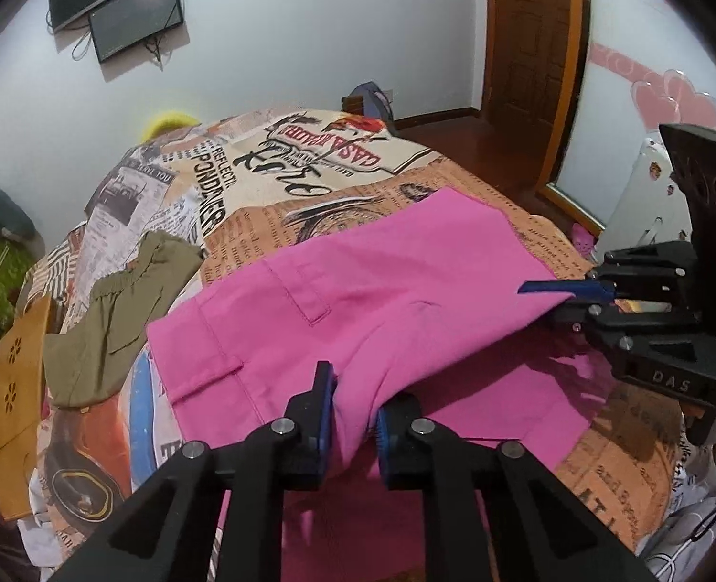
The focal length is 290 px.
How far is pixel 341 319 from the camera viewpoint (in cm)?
16.7

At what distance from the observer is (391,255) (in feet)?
0.704

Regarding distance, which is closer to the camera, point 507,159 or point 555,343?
point 555,343

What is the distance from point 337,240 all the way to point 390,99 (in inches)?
70.70

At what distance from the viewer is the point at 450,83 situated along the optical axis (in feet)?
5.453

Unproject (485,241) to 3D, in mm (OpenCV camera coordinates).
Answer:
(124, -49, 266)

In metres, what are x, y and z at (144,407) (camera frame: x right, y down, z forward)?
(-0.165, 0.090, 0.169)

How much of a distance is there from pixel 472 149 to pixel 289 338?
72.32 inches

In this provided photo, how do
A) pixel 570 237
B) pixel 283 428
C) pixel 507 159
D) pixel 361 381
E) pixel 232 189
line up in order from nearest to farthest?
pixel 283 428 → pixel 361 381 → pixel 232 189 → pixel 570 237 → pixel 507 159

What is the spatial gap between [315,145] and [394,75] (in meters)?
1.470

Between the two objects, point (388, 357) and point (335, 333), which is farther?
point (335, 333)

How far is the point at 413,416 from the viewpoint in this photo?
3.36 inches

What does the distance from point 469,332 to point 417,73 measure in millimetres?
2011

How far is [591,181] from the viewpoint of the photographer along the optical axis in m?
0.920

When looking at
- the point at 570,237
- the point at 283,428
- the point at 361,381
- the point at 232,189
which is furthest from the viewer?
the point at 570,237

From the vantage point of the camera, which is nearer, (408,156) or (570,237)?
(408,156)

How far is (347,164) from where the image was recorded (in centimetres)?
43.9

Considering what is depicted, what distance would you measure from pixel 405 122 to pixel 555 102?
1048mm

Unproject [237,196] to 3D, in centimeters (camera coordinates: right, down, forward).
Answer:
(-16.3, -12.8, 35.9)

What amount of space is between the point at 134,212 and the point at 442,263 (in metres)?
0.556

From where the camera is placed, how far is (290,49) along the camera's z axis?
1052 millimetres

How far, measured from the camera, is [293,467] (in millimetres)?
66

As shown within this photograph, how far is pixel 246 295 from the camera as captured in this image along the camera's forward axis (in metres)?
0.168
